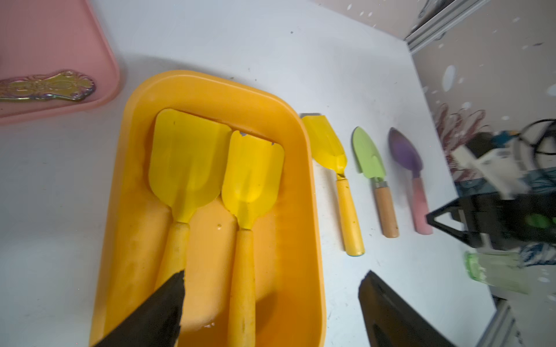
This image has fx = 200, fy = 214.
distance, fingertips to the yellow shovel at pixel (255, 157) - 14.4 cm
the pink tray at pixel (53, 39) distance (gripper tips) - 26.9 cm
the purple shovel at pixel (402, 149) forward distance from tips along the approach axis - 30.8 cm
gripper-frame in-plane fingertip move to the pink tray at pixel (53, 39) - 20.0 cm to the left, 10.7 cm up
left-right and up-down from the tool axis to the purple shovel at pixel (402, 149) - 26.0 cm to the right, 5.8 cm down
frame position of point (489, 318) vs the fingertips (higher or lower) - lower
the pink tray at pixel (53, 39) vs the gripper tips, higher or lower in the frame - higher
